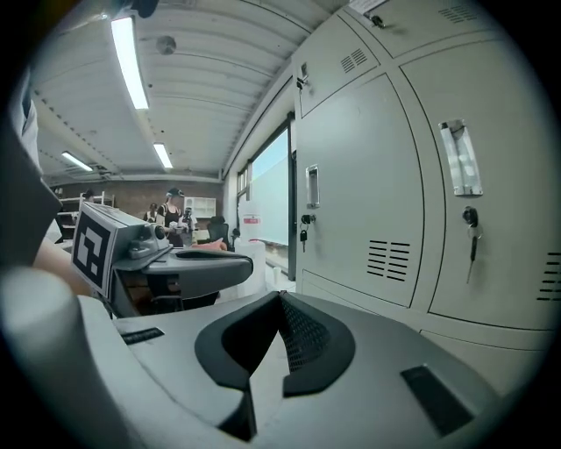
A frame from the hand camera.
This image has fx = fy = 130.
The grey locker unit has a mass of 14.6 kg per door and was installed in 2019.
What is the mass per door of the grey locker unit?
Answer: 14.6 kg
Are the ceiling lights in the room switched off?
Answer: No, the ceiling lights are on.
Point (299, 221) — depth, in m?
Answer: Approximately 0.36 m.
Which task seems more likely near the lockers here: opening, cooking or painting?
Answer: Opening
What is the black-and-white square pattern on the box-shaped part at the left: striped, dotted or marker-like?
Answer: Marker-like
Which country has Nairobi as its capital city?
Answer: Kenya
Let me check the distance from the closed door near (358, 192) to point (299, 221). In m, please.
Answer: Approximately 0.18 m.
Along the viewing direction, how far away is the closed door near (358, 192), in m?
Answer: Approximately 0.22 m.
